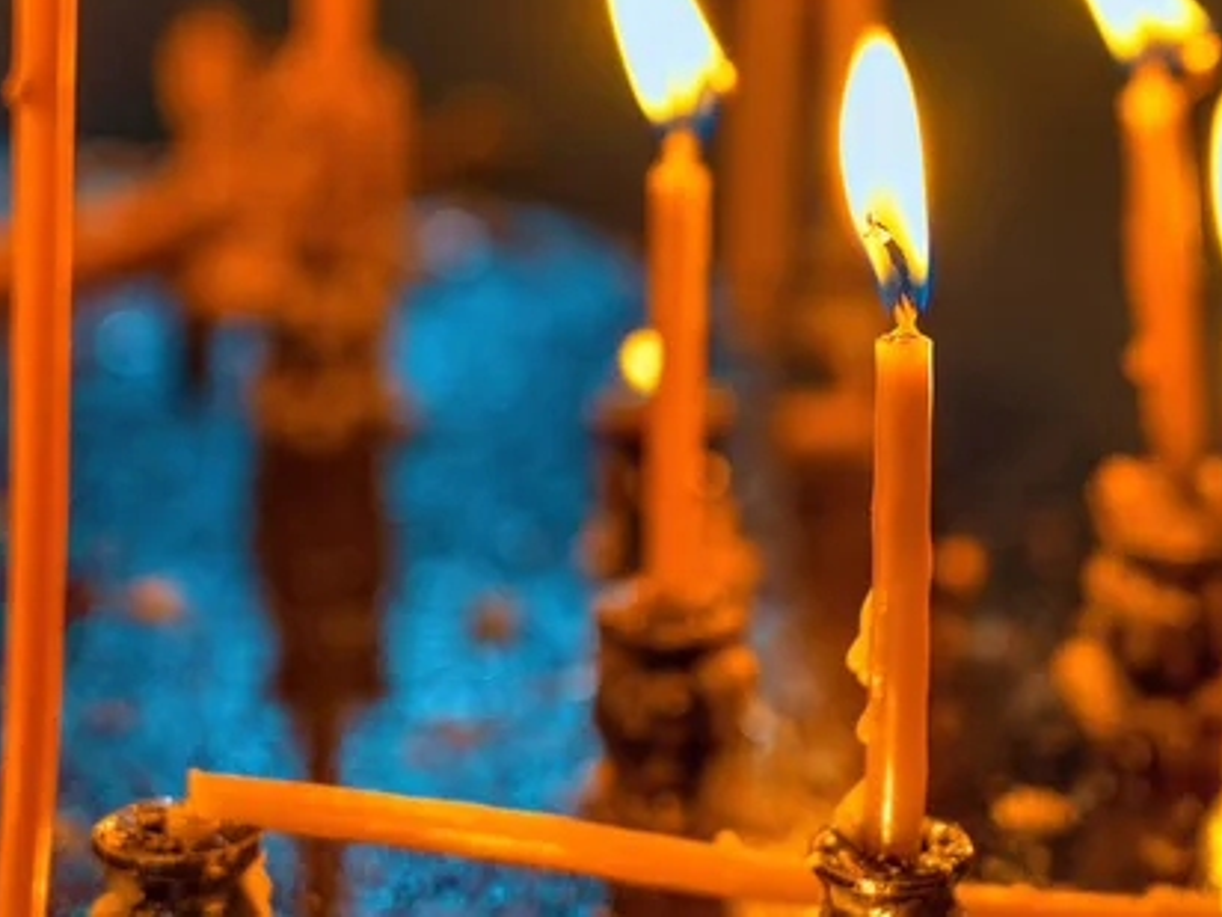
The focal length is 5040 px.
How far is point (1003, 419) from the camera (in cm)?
69.4
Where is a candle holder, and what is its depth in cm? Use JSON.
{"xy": [1161, 621], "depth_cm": 59.3}
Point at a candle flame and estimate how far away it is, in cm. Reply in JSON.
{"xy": [888, 173], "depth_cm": 49.6}
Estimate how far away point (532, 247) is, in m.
0.774
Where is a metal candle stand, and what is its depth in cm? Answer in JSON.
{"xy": [668, 707], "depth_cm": 57.3}
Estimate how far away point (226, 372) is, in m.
0.706
